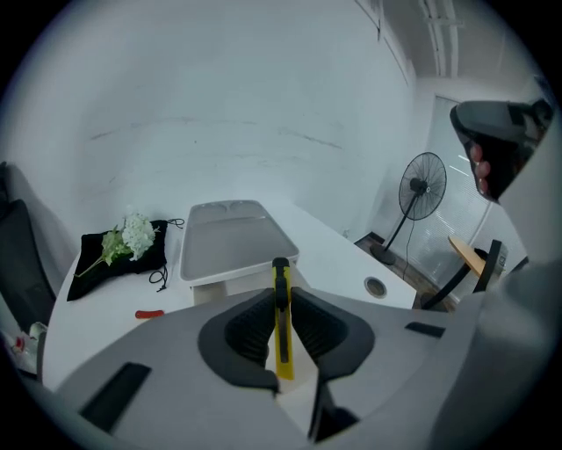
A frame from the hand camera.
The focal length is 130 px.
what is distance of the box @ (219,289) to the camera approx. 21.8 cm
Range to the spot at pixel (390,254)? approx. 156.6 cm
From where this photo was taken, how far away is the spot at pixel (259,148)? approx. 42.9 cm
